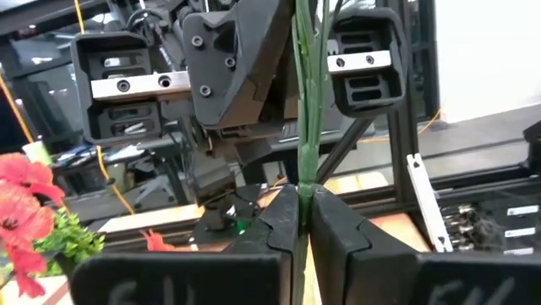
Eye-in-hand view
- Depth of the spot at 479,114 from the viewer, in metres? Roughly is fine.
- Roughly 2.97 metres.
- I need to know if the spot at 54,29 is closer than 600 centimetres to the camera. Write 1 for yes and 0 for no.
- 1
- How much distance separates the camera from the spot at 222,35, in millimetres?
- That's 138 millimetres.
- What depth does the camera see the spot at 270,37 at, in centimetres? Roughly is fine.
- 10 centimetres or so.
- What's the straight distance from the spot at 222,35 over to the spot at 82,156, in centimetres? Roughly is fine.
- I'd say 236 centimetres.
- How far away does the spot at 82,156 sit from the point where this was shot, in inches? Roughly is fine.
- Estimated at 80 inches.
